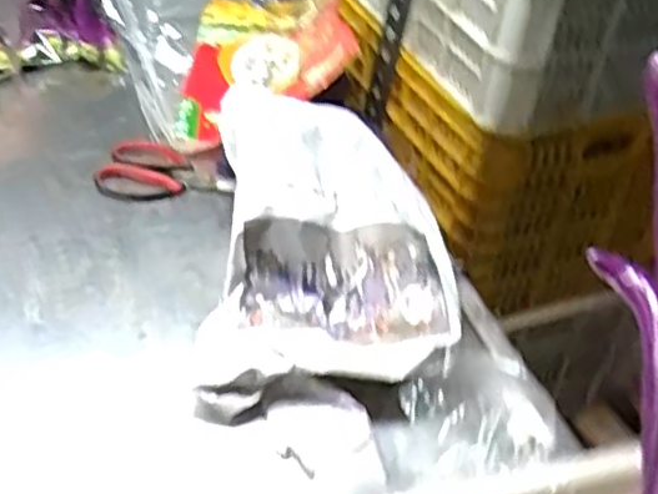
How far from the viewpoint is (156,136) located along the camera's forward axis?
92.1 centimetres

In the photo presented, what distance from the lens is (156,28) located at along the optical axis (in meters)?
1.151

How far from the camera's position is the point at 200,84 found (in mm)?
1059

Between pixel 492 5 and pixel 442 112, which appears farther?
pixel 442 112

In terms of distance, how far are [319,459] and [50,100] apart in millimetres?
650

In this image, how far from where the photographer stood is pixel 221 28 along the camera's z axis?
3.690 feet

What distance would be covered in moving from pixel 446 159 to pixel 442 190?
73mm

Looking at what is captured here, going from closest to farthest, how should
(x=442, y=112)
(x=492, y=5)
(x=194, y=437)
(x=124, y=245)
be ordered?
1. (x=194, y=437)
2. (x=124, y=245)
3. (x=492, y=5)
4. (x=442, y=112)

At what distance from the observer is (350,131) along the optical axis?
31.00 inches

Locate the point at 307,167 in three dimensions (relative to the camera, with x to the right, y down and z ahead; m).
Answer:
(-0.019, -0.073, 0.750)

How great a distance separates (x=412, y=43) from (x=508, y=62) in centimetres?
17.6

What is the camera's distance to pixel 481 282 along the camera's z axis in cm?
120.9

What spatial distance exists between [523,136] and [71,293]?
59.3 cm

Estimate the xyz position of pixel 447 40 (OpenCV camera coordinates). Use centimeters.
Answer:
(15.6, -27.2, 107.8)

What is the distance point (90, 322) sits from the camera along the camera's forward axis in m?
0.720

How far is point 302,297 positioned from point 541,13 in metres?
0.463

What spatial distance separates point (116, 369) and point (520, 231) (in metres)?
0.664

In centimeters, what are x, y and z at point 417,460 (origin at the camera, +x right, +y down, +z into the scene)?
(6.9, 16.8, 64.0)

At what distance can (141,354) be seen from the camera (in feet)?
2.300

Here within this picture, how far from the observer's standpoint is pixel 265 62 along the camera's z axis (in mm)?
1056

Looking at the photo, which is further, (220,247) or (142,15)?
(142,15)

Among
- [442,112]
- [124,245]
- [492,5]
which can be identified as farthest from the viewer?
[442,112]
